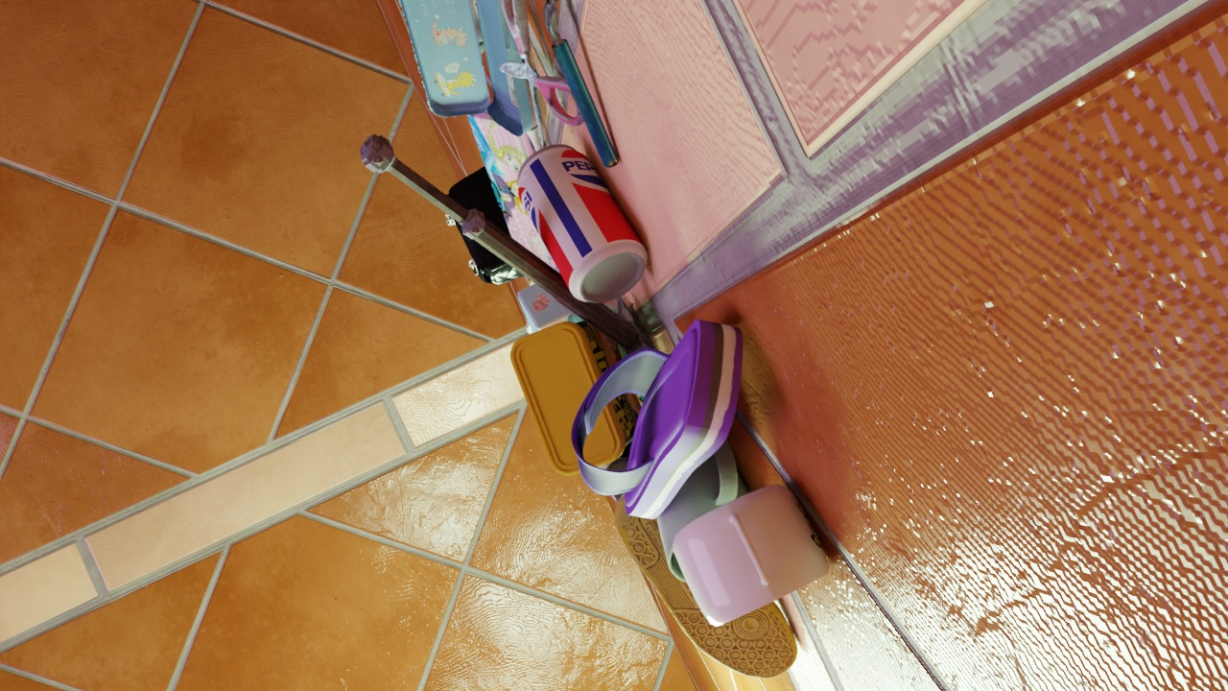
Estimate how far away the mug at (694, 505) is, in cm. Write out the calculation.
Edges: (733, 454), (664, 554)
True size parallel to the image plane ≈ 10.2 cm
Size in pixels = √((733 − 664)² + (554 − 454)²) = 121 px
Focal length ≈ 880 px
Distance = focal length × true size / size in pixels = 880 × 10.2 / 121 = 74.2 cm
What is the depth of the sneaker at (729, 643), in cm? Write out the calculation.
Edges: (616, 527), (796, 652)
True size parallel to the image plane ≈ 21.7 cm
Size in pixels = √((796 − 616)² + (652 − 527)²) = 219 px
Distance = focal length × true size / size in pixels = 880 × 21.7 / 219 = 87.2 cm
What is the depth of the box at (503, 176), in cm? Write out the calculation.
Edges: (497, 124), (548, 264)
True size parallel to the image plane ≈ 17.5 cm
Size in pixels = √((548 − 497)² + (264 − 124)²) = 149 px
Distance = focal length × true size / size in pixels = 880 × 17.5 / 149 = 103.4 cm
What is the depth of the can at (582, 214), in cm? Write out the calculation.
Edges: (535, 151), (623, 295)
True size parallel to the image plane ≈ 14.2 cm
Size in pixels = √((623 − 535)² + (295 − 151)²) = 169 px
Distance = focal length × true size / size in pixels = 880 × 14.2 / 169 = 73.9 cm
